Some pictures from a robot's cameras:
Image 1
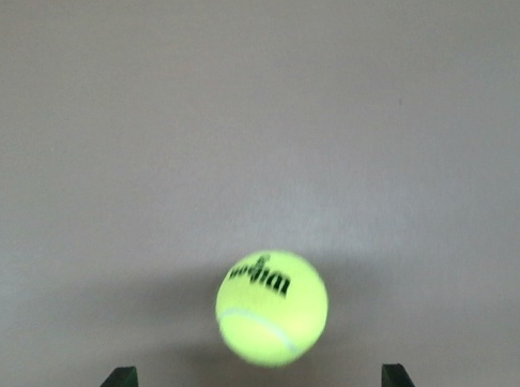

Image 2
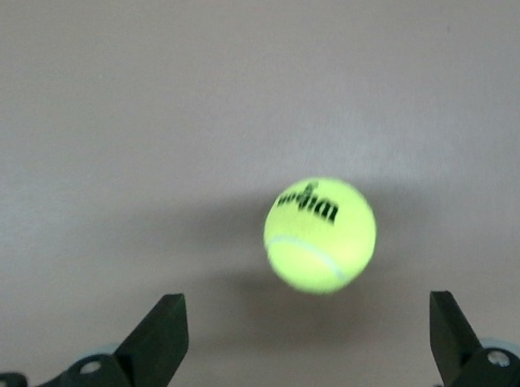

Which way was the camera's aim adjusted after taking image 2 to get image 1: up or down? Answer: up
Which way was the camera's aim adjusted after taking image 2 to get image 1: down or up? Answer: up
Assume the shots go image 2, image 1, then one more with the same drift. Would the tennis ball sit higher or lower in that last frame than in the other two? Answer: lower
